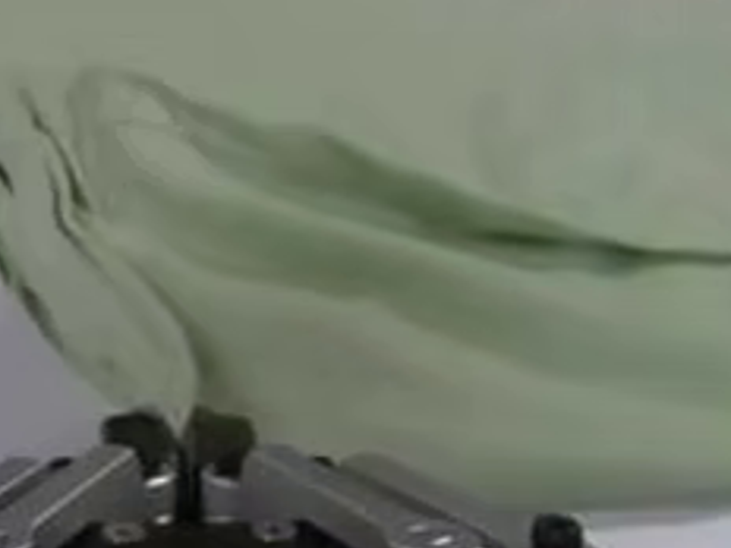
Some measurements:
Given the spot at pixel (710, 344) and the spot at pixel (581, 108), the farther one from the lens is the spot at pixel (581, 108).
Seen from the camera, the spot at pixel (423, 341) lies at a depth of 29.2 centimetres.
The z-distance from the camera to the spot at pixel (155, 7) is 38.6 centimetres.
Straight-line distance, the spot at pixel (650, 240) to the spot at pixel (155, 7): 19.0 centimetres.
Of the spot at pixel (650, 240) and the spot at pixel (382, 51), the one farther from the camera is the spot at pixel (382, 51).
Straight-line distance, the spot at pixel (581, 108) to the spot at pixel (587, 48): 5.2 centimetres.
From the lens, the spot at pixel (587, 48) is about 45.0 centimetres away.
